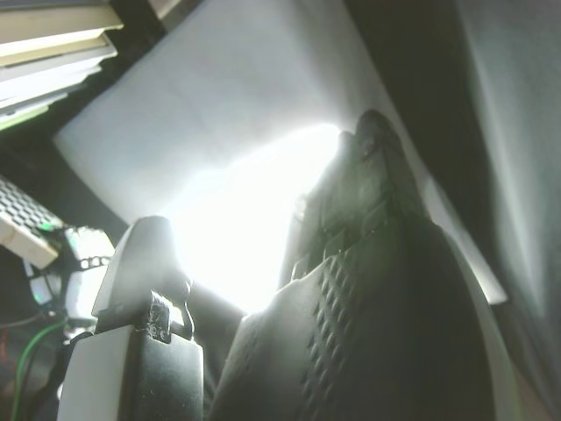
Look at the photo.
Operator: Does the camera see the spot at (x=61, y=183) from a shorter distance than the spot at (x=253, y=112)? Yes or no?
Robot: No
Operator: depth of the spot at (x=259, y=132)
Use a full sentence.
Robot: Looking through the camera, the spot at (x=259, y=132) is about 38.2 cm away.
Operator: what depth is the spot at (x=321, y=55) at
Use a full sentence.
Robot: From the look of it, the spot at (x=321, y=55) is 32.6 cm from the camera.
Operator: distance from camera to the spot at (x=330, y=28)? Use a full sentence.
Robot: The distance between the camera and the spot at (x=330, y=28) comes out to 32.1 cm.
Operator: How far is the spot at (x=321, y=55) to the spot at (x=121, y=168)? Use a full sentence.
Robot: The distance from the spot at (x=321, y=55) to the spot at (x=121, y=168) is 36.6 cm.
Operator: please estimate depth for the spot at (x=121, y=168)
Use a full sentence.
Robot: The photo places the spot at (x=121, y=168) at a depth of 47.5 cm.
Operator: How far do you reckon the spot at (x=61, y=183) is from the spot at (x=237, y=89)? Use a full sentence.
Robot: The 3D distance between the spot at (x=61, y=183) and the spot at (x=237, y=89) comes to 41.7 cm.
